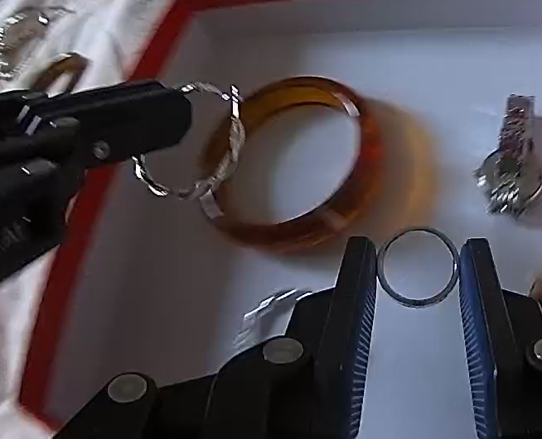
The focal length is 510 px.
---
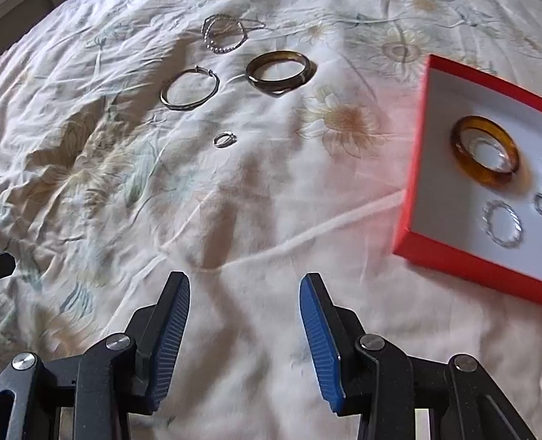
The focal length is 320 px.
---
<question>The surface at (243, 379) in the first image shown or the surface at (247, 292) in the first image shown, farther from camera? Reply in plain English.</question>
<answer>That's the surface at (247, 292) in the first image shown.</answer>
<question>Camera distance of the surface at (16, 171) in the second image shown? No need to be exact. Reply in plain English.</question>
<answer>Approximately 280 mm.</answer>
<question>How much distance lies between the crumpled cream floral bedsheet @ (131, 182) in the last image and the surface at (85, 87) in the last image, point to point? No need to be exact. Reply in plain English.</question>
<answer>202 mm</answer>
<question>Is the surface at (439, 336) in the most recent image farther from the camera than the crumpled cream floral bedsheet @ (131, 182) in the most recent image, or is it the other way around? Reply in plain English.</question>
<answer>That's the crumpled cream floral bedsheet @ (131, 182) in the most recent image.</answer>
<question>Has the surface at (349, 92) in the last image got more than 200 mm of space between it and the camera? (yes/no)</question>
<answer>Yes</answer>
